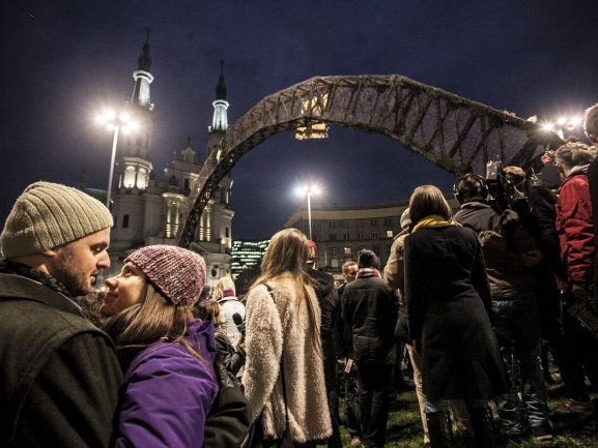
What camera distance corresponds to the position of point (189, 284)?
6.26 feet

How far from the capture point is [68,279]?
1511 millimetres

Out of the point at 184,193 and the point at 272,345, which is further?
the point at 184,193

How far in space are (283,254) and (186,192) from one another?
199 ft

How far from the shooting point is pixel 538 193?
3638 millimetres

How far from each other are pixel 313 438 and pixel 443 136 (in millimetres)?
9450

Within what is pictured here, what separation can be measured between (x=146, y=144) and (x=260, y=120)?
51.1m

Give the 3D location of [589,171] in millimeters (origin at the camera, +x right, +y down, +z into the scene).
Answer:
(1998, -364, 2256)

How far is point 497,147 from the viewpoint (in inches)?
346

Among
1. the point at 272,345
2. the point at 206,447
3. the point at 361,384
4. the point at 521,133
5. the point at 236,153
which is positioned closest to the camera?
the point at 206,447

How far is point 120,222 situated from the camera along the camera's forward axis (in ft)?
182

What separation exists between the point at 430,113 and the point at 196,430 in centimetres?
1088

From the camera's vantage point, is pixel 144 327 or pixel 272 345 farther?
pixel 272 345

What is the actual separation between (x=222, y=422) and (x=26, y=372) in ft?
2.56

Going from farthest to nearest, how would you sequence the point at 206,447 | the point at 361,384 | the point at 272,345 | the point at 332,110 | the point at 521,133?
the point at 332,110 → the point at 521,133 → the point at 361,384 → the point at 272,345 → the point at 206,447

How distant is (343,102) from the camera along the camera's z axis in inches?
511

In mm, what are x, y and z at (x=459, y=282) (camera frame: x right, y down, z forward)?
(1373, 504, 2822)

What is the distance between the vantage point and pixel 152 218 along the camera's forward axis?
56642mm

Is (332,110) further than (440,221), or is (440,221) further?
(332,110)

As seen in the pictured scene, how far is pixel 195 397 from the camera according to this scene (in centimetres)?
136

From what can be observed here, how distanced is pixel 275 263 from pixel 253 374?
0.97 metres

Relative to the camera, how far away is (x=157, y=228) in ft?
187

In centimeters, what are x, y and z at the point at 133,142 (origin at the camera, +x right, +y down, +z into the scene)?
(-2889, -1428, 5879)
